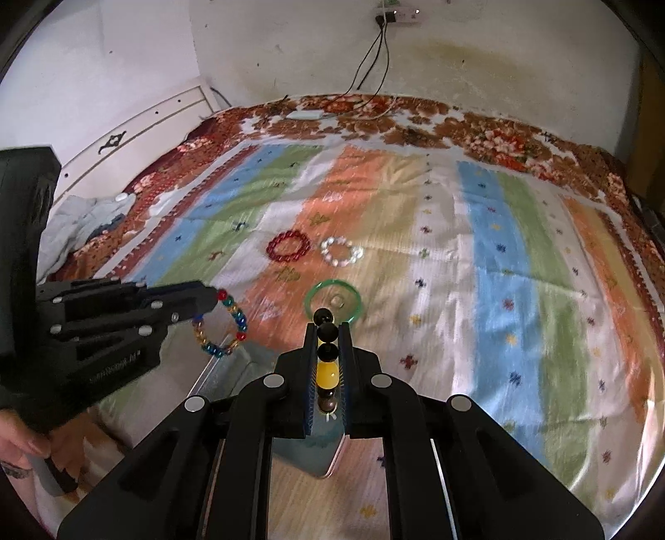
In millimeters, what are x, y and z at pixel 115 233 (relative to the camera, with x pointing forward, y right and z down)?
(498, -583, -101)

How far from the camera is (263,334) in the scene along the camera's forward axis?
0.310 meters

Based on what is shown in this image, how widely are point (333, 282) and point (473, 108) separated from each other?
3.140 ft

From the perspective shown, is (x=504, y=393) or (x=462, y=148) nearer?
(x=504, y=393)

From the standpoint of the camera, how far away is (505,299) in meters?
0.312

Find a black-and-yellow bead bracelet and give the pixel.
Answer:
(327, 366)

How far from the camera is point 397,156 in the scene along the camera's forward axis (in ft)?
2.026

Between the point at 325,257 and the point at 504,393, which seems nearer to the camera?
the point at 504,393

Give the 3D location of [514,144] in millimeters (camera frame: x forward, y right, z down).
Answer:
(641, 633, -439)

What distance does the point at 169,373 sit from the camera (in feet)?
0.861

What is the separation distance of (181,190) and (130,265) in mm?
289

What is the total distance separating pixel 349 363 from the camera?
0.086 m

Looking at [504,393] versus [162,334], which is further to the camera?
[504,393]

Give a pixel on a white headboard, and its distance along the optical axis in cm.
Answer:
(137, 125), 70.0 cm

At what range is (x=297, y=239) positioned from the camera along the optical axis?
42.9 cm

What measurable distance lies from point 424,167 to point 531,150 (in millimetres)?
494

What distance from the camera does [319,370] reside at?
112 millimetres

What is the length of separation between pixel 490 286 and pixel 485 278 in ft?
0.050

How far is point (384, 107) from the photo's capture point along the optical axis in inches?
32.52
